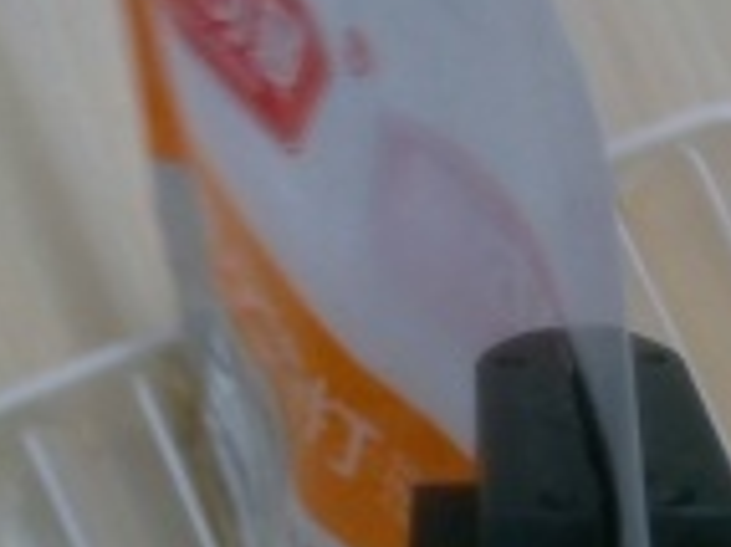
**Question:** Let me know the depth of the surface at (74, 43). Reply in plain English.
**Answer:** The surface at (74, 43) sits 31.2 centimetres from the camera.

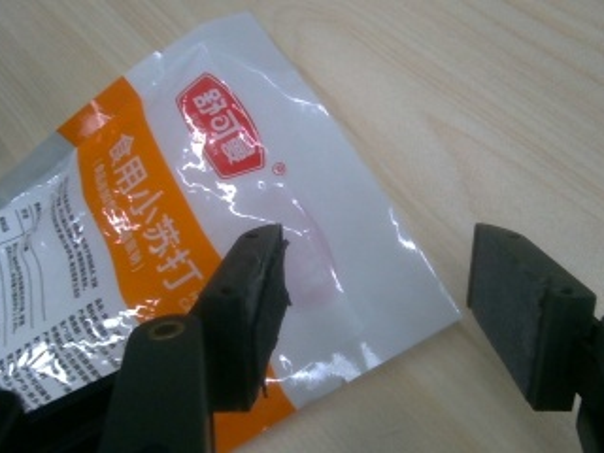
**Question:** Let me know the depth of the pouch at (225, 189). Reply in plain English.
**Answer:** The pouch at (225, 189) sits 15.6 centimetres from the camera.

